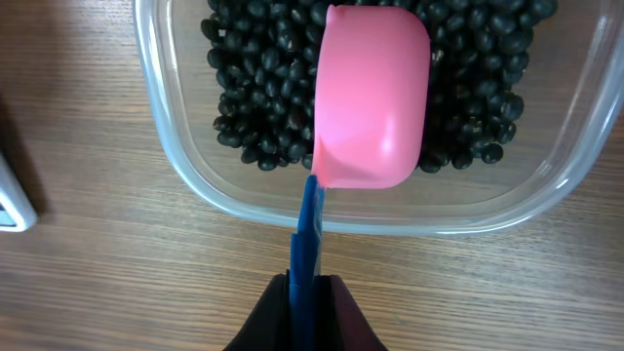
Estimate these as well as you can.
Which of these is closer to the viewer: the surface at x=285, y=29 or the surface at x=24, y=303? the surface at x=285, y=29
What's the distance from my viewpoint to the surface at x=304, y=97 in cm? 13.4 cm
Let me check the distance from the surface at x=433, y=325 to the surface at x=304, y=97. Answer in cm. 21.8 cm
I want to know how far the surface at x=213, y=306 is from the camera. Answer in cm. 28.0 cm
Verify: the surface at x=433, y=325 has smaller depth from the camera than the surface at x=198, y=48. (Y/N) N
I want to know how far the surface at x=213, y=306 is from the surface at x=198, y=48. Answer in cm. 21.5 cm
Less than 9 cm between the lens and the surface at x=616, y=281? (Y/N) N
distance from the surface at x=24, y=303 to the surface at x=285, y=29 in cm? 38.7 cm
